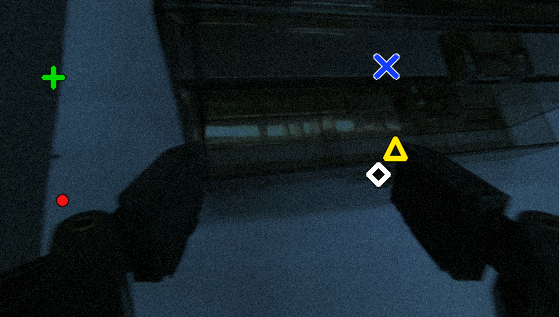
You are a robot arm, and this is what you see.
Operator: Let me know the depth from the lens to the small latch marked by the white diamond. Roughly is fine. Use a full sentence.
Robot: The camera is separated from the small latch marked by the white diamond by 162 mm.
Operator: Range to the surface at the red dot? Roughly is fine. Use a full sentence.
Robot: The photo places the surface at the red dot at a depth of 143 mm.
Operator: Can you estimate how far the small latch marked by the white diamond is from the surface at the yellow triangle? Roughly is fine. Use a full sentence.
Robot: In the real scene, the surface at the yellow triangle and the small latch marked by the white diamond are separated by 40 mm, point to point.
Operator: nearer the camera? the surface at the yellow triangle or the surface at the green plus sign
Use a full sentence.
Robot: Looking at the surface at the yellow triangle and the surface at the green plus sign, the camera sits closer to the surface at the yellow triangle.
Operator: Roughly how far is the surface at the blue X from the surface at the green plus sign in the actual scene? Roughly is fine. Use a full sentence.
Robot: As the crow flies, the surface at the blue X to the surface at the green plus sign is 957 mm.
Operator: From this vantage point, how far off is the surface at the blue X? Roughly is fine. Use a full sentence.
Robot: In camera coordinates, the surface at the blue X has a depth of 109 mm.
